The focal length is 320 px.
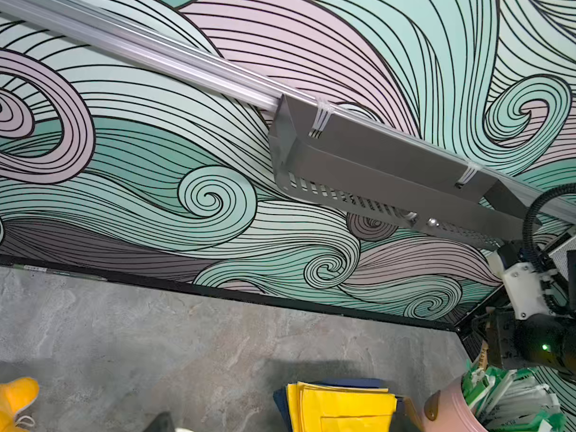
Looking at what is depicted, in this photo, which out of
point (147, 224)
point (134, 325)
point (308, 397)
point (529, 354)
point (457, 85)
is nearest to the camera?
point (529, 354)

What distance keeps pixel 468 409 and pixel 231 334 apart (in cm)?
40.6

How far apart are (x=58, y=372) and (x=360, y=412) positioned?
0.456 metres

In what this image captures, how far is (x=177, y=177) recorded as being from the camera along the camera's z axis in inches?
20.59

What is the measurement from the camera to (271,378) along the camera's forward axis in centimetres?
55.3

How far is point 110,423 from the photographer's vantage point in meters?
0.414

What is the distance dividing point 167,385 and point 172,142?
35.0cm

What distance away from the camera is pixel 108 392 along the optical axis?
17.28 inches

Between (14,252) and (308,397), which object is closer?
(308,397)

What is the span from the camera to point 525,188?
588 millimetres

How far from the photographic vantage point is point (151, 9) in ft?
1.253

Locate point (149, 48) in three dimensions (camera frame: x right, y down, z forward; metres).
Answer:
(-0.164, -0.184, 0.390)

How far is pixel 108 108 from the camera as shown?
17.40 inches

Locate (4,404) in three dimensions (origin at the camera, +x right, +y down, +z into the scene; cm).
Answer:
(-32.0, 19.8, 33.7)

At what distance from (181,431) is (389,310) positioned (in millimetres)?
669

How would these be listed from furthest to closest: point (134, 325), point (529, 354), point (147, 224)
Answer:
point (147, 224) > point (134, 325) > point (529, 354)

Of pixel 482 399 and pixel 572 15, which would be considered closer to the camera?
pixel 572 15

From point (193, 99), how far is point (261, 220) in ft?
0.758

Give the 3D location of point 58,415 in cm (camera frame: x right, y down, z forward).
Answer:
(-30.5, 24.7, 39.8)

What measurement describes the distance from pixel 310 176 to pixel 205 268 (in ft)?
1.231

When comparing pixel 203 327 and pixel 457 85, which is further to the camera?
pixel 203 327

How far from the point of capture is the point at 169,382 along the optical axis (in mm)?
481

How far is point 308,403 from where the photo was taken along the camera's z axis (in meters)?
0.447
